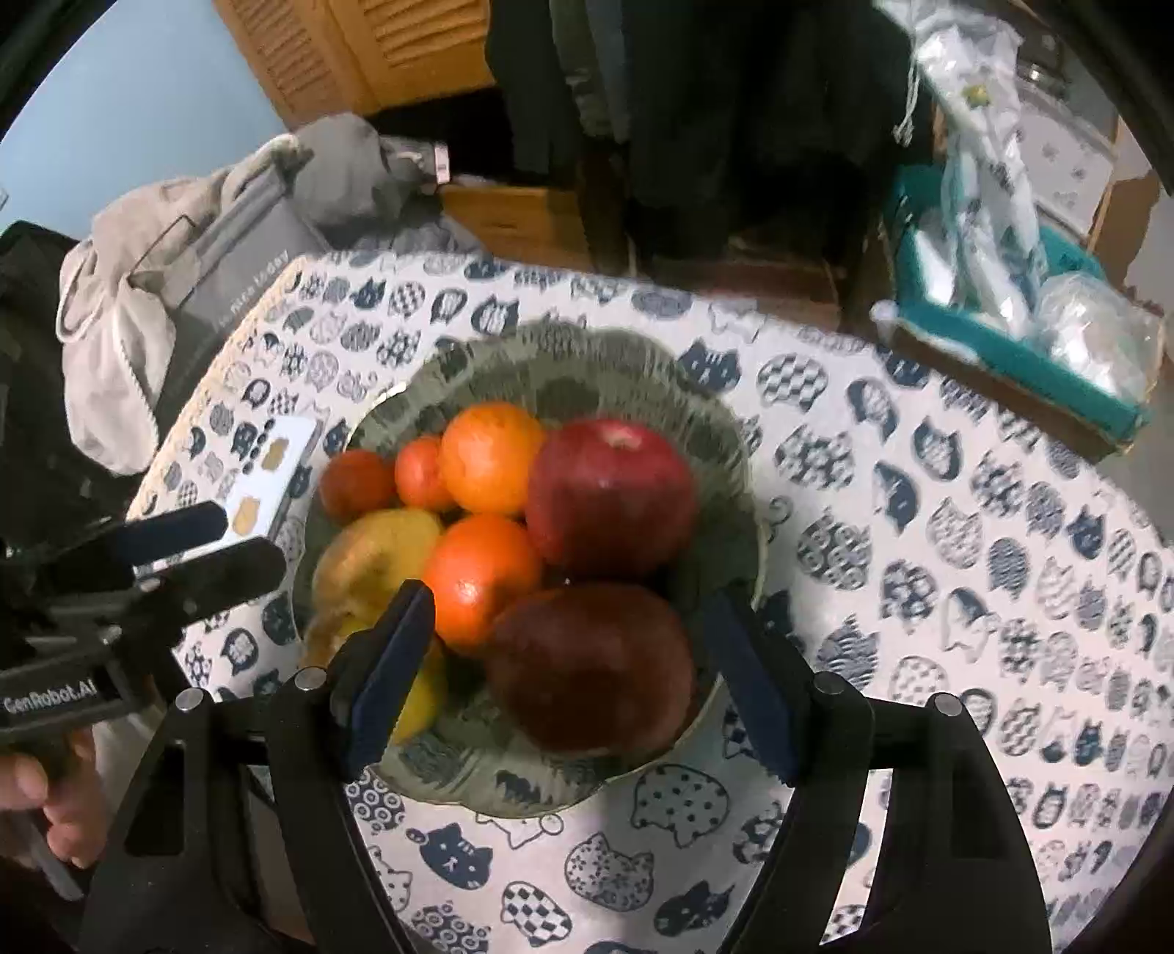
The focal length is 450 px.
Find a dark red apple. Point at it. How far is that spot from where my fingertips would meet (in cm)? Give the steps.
Where the fingertips would meet: at (571, 599), depth ≈ 12.9 cm
Dark red apple: at (613, 494), depth ≈ 16.7 cm
Forward = object depth − fingertip depth = 16.7 − 12.9 = 3.8 cm
Right of the fingertips ≈ 1.6 cm
Down from the fingertips ≈ -2.9 cm
Distance = √(forward² + right² + down²) = √(3.8² + 1.6² + (-2.9)²) = 5.0 cm
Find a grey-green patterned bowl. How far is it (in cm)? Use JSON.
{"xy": [564, 372], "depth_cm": 28.5}
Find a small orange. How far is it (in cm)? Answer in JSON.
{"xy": [422, 488], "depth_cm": 23.6}
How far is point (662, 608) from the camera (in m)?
0.138
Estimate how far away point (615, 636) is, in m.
0.126
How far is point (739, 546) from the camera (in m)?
0.165
